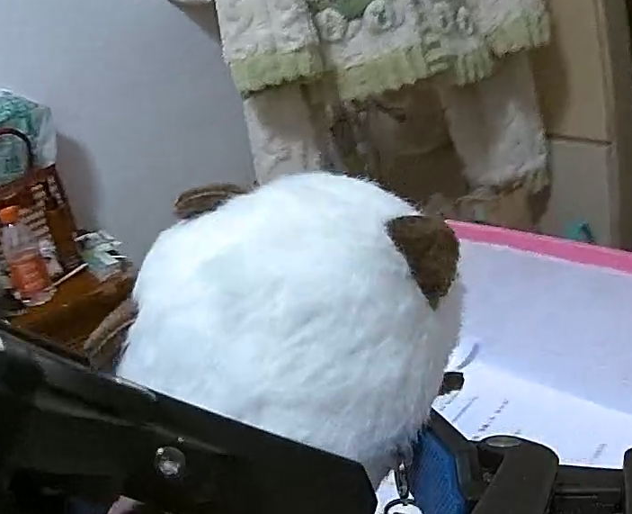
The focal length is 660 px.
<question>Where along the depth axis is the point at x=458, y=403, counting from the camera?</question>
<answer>42.4cm</answer>
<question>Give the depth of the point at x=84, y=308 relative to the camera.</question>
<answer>107.7cm</answer>
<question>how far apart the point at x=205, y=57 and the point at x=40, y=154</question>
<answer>47.6cm</answer>
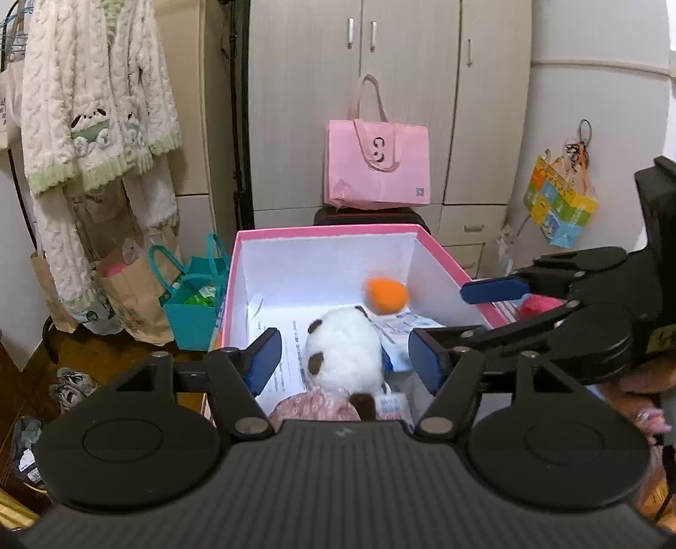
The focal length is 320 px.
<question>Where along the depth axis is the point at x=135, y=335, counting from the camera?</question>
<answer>88.5cm</answer>
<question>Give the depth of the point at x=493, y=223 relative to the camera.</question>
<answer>126.6cm</answer>
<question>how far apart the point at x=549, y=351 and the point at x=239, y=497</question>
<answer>12.9cm</answer>
